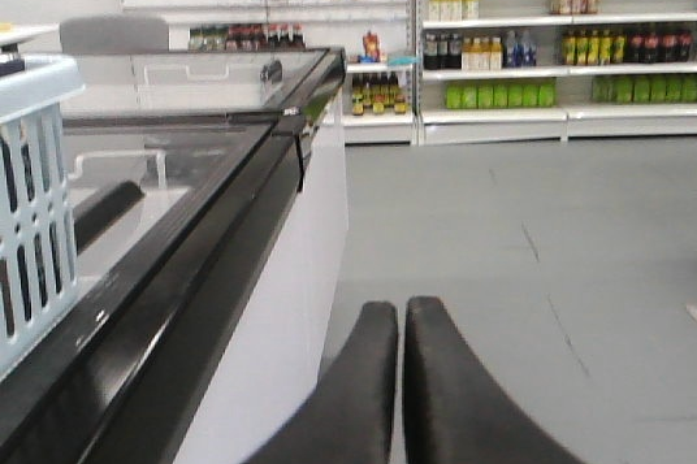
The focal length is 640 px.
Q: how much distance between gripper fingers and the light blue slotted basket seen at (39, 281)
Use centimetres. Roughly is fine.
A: 32
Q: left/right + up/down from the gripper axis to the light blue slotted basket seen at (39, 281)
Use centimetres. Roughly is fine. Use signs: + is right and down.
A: [-20, 12]
